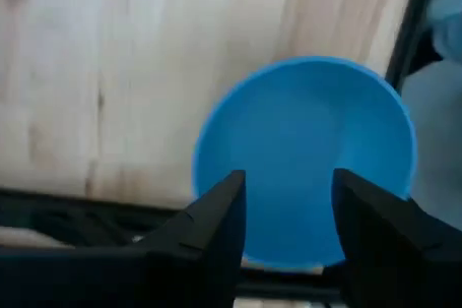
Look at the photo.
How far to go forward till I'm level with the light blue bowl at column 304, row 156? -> Approximately 15.9 cm.
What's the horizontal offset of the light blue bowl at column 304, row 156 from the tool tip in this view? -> Right by 3.5 cm.
